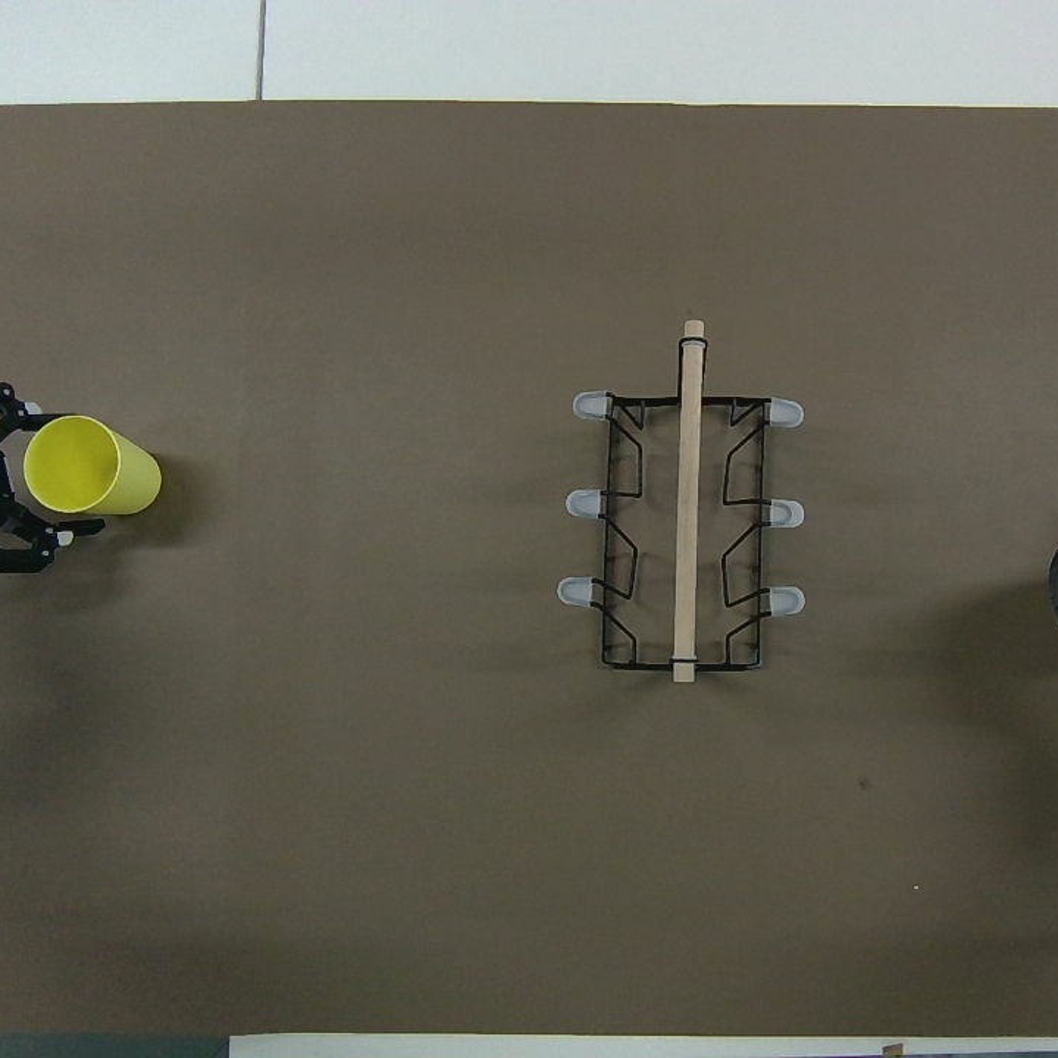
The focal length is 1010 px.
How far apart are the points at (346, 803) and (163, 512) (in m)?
0.291
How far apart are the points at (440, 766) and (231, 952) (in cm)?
21.9
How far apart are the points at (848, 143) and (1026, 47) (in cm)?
18.9
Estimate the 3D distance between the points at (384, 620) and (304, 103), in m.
0.469
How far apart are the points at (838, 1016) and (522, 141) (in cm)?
78.9
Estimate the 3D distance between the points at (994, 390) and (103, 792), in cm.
82.2
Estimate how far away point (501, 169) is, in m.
0.889
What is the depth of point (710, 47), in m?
0.914
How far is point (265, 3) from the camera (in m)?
0.916
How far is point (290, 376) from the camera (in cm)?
87.3
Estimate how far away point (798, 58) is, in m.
0.911
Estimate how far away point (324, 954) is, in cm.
81.8
